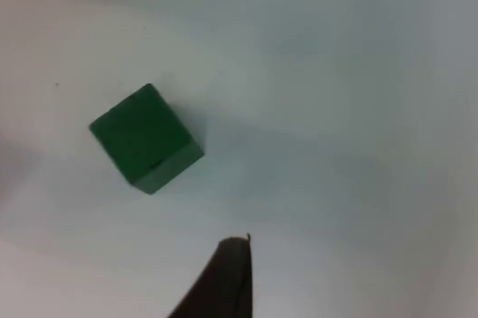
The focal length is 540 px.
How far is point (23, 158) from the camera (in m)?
0.394
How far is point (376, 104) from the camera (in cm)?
39.7
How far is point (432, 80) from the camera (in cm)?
40.0
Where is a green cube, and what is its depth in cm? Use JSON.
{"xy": [151, 147], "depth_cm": 34.1}
